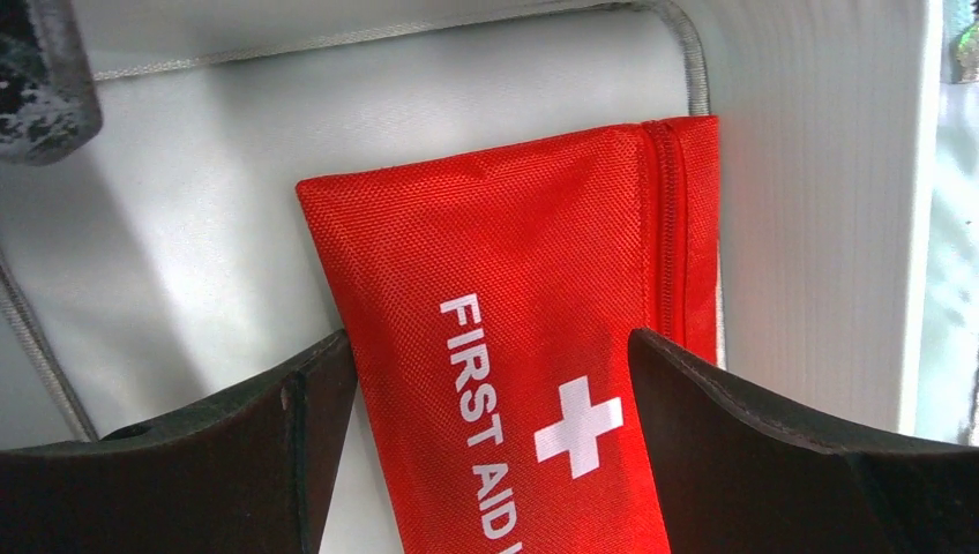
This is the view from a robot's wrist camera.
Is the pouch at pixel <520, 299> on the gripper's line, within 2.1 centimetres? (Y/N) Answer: Y
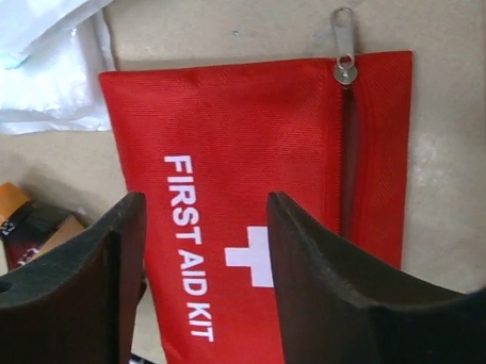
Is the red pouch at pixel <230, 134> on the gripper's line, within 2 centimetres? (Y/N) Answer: N
